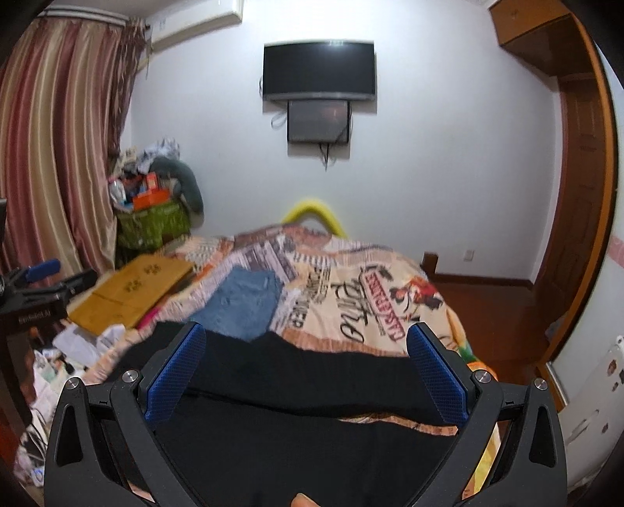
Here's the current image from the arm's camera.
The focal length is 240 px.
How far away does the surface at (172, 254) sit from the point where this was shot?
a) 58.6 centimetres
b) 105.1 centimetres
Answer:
b
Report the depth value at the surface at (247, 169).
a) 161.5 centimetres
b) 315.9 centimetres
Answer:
a
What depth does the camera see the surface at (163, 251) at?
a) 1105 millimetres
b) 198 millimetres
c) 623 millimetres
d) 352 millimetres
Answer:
a
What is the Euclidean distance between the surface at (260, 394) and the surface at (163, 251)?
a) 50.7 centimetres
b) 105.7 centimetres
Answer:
b
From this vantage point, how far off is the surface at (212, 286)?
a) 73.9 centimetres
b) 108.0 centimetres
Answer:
a
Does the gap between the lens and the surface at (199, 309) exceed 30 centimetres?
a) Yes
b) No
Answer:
a
